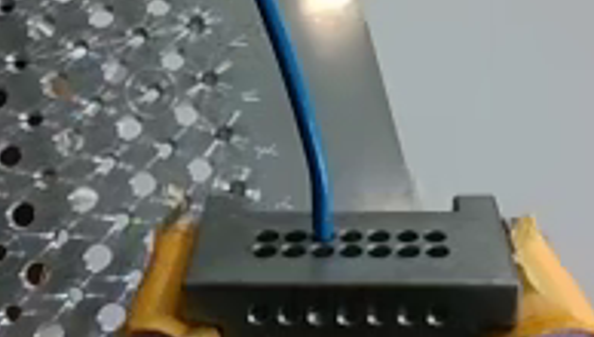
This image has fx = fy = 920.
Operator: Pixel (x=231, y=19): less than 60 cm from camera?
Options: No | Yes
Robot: Yes
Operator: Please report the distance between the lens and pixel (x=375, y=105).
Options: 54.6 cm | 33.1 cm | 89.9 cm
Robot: 33.1 cm
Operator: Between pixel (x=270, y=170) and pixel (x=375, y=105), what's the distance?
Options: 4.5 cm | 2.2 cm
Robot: 4.5 cm
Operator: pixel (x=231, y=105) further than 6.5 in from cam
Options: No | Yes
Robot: Yes
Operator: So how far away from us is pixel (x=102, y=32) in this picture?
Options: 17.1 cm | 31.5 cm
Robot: 31.5 cm
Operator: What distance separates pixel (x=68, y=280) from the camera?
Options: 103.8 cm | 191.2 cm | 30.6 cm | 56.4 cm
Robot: 30.6 cm
